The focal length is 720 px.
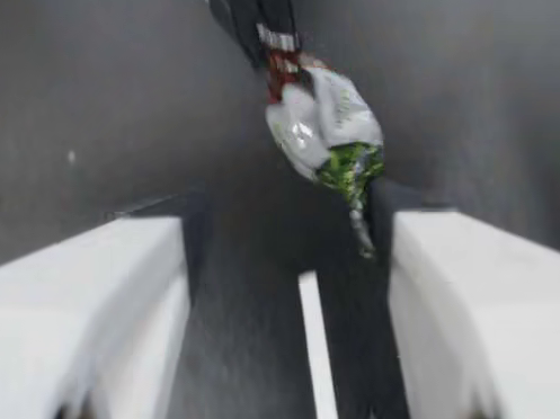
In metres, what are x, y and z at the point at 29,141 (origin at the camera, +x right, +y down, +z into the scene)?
(-0.162, -0.044, 0.462)

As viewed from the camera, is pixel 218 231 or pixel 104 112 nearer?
pixel 218 231

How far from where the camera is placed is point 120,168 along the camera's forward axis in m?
0.439

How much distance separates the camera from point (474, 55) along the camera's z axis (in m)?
0.438

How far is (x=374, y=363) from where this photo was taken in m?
0.353

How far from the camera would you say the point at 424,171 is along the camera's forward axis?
403mm

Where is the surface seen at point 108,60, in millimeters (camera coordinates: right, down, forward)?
(-116, -102, 486)

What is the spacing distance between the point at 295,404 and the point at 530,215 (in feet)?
0.517

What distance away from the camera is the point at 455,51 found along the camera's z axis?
442 mm

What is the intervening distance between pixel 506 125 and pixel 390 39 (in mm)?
95

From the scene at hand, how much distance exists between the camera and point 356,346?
35.8 cm

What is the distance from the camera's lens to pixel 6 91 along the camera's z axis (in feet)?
1.600

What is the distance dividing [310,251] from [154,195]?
0.335ft

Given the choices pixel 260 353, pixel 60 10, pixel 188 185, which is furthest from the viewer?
pixel 60 10

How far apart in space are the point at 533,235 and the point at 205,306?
176 mm

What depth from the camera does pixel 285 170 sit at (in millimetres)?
418

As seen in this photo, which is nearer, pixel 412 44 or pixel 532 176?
pixel 532 176

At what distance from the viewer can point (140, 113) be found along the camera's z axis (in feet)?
1.503

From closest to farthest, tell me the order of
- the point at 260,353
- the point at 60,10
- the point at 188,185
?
1. the point at 260,353
2. the point at 188,185
3. the point at 60,10

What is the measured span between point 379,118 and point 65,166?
0.195m

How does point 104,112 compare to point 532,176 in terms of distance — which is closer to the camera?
point 532,176

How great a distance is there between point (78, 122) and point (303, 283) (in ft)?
0.627

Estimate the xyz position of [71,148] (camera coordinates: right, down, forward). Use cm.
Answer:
(-13.2, -3.9, 45.3)
